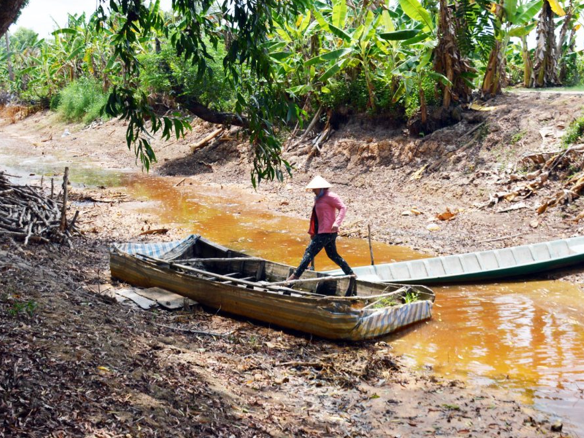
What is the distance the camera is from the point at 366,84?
60.9ft

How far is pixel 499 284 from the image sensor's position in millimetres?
8993

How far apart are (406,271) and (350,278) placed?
189 cm

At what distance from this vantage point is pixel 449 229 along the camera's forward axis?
11.8 meters

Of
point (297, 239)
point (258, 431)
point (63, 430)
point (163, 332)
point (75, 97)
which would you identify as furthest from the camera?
point (75, 97)

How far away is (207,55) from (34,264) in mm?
5194

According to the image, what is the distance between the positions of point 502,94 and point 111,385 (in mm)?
16015

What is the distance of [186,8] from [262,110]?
115 cm

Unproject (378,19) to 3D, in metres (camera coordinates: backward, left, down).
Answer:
(-15.01, -2.54, -5.84)

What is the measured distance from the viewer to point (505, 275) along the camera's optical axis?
9074 millimetres

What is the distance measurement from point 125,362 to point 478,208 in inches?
394

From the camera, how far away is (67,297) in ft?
21.4

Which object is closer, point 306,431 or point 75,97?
point 306,431

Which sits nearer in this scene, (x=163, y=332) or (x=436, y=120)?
(x=163, y=332)

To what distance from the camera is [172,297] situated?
26.1 feet

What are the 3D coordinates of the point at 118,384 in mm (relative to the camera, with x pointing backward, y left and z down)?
(-4364, 1407, 1347)

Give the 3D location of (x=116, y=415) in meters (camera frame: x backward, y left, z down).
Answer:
(-3.88, 1.26, 1.42)

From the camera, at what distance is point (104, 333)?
219 inches

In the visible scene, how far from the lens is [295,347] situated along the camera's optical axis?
6.64 meters

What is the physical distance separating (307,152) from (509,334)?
44.2 ft

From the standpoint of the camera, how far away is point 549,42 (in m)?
17.3

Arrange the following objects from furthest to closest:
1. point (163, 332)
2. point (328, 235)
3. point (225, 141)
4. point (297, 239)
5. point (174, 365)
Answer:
point (225, 141) → point (297, 239) → point (328, 235) → point (163, 332) → point (174, 365)
